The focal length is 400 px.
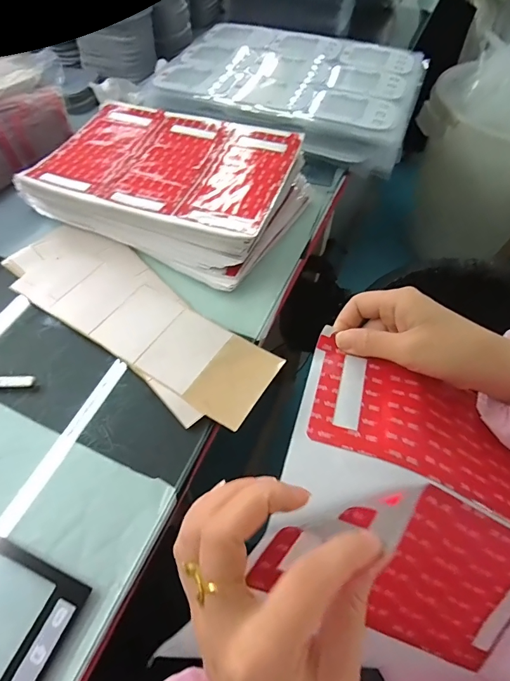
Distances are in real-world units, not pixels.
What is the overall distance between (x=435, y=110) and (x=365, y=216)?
0.527 meters

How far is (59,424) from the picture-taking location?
0.398 metres

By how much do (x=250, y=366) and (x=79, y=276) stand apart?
25.1 centimetres

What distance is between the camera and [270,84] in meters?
0.669

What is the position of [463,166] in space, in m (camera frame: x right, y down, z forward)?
(0.634, -0.528, 1.206)

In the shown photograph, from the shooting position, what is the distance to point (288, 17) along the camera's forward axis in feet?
3.084

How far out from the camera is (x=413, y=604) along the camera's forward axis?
25.7 cm

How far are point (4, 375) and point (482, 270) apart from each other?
2.617 ft

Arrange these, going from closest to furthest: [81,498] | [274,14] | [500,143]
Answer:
[81,498] < [274,14] < [500,143]

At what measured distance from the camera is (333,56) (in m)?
0.735

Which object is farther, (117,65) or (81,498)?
(117,65)

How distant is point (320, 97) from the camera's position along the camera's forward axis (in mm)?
632

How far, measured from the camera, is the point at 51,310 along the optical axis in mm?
460

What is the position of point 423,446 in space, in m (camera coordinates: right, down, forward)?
(0.113, 0.071, 0.265)

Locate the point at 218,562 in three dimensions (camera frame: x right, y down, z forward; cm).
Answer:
(-1.5, 9.3, 16.7)

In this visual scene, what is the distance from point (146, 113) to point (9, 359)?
0.411 metres

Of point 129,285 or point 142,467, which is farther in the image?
point 129,285

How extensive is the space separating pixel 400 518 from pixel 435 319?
139mm

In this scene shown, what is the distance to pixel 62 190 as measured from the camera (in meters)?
0.486

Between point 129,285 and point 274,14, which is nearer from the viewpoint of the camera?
point 129,285

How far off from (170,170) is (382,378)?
393mm

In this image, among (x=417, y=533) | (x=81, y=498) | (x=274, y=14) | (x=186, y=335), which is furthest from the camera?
(x=274, y=14)

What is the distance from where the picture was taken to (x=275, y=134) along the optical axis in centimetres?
56.0
